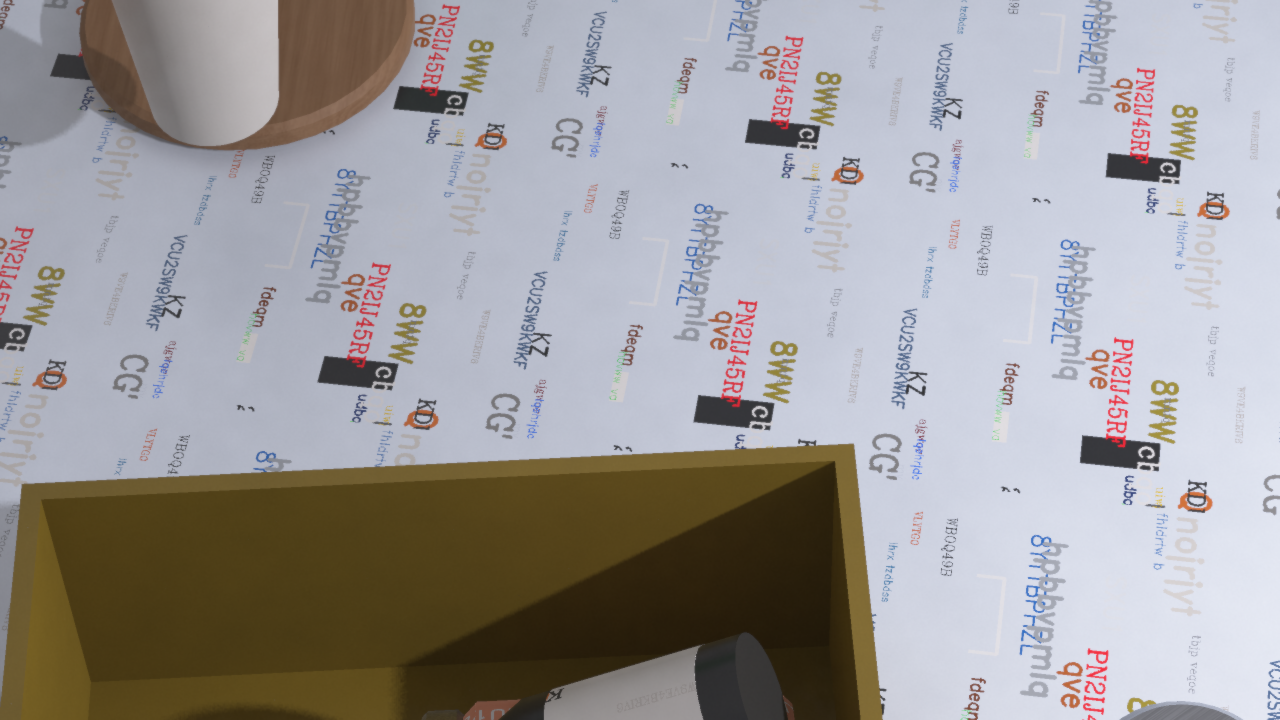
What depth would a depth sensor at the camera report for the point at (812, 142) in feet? Approx. 4.8 feet.
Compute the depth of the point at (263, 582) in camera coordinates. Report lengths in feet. Approx. 4.1 feet.
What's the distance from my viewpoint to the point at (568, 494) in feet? Approx. 4.0 feet.
